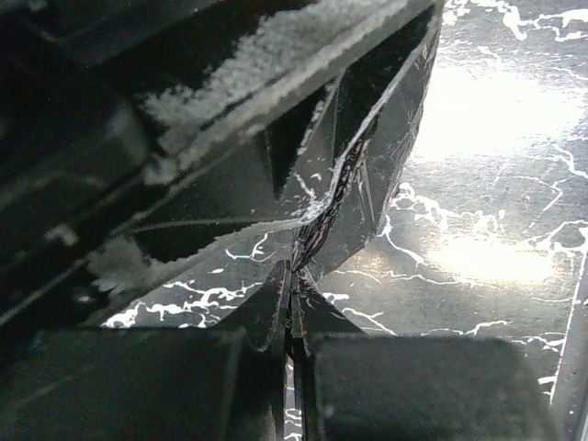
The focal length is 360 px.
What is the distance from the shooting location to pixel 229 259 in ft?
1.03

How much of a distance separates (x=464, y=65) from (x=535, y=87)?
5.2 centimetres

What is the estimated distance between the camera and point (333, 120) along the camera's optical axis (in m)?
0.09

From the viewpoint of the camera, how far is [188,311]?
0.33m

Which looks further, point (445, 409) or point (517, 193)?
point (517, 193)

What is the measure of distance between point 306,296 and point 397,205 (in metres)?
0.20

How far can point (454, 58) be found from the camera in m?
0.26

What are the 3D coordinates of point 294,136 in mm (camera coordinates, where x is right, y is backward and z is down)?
(0, -68, -16)

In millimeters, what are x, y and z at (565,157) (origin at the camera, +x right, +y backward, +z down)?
(196, -257, -48)

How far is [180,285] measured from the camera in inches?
12.92

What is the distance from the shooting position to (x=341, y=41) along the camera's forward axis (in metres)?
0.04

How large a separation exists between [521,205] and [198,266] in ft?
0.88

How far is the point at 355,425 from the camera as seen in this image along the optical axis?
31 millimetres

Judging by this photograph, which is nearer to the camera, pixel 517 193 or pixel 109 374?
pixel 109 374

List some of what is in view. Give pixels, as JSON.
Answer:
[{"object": "black film", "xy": [349, 184]}]

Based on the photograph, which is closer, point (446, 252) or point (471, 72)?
point (471, 72)

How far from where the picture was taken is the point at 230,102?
36mm

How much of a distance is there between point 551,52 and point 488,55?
4.1cm
